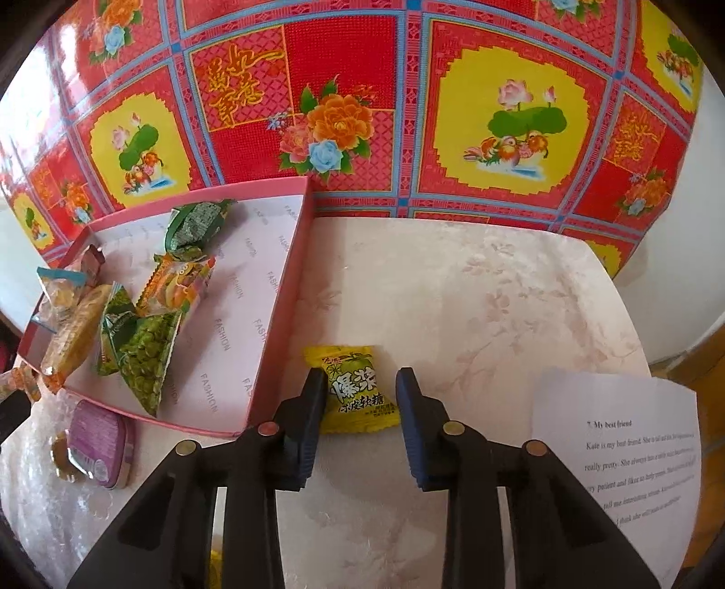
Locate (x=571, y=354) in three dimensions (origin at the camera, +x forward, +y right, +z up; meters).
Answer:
(0.125, 0.119, -0.029)

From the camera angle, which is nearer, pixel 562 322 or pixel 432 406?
pixel 432 406

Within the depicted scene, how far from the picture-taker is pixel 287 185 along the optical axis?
0.184 meters

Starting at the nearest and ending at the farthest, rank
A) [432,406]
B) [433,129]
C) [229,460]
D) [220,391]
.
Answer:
[229,460], [432,406], [220,391], [433,129]

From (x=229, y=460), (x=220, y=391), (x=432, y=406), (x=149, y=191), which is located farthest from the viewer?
(x=149, y=191)

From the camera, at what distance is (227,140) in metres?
0.155

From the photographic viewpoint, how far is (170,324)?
0.398 ft

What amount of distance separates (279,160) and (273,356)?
5.46 inches

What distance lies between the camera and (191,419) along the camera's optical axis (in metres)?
0.114

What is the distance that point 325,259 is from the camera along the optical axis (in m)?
0.178

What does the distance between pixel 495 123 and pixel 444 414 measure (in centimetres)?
17.4

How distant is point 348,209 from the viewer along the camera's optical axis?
20.9cm

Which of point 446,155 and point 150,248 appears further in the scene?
point 150,248

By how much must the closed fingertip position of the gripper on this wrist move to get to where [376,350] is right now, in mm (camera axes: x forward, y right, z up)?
(9, 6, 13)

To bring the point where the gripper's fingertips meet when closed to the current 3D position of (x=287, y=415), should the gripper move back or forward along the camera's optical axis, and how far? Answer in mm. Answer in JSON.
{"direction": "back", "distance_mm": 43}

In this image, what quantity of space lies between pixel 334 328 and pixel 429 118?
0.142 meters

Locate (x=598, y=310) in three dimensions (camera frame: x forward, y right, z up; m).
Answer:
(0.141, 0.162, -0.005)

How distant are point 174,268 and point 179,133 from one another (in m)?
0.105

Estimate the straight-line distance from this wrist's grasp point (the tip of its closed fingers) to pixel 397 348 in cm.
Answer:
2.3

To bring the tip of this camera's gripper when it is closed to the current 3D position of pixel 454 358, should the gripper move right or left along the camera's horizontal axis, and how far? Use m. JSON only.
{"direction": "right", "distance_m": 0.045}

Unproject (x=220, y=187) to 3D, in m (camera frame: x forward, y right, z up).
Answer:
(0.184, -0.112, 0.091)

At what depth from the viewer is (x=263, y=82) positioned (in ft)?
0.407

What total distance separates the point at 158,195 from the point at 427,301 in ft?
0.791

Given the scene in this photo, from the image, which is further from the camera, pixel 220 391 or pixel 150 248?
pixel 150 248

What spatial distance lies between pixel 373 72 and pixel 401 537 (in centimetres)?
23.6

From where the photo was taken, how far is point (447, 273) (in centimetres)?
16.7

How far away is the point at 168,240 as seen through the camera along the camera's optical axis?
0.518 feet
